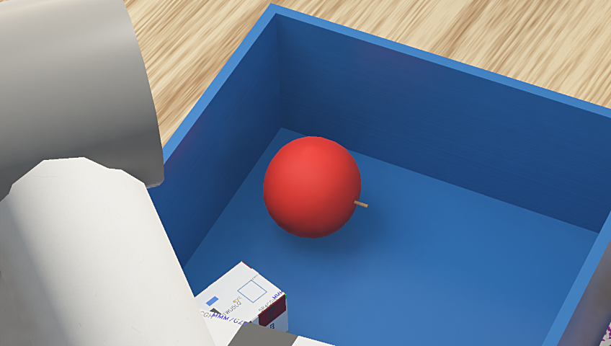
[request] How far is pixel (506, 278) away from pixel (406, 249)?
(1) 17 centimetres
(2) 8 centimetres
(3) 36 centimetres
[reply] 2
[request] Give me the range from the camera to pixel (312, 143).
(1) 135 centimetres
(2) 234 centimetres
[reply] 1
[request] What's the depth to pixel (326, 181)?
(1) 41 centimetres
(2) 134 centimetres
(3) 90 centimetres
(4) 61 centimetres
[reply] 2
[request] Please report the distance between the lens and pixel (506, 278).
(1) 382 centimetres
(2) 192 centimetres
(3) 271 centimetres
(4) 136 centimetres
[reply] 4
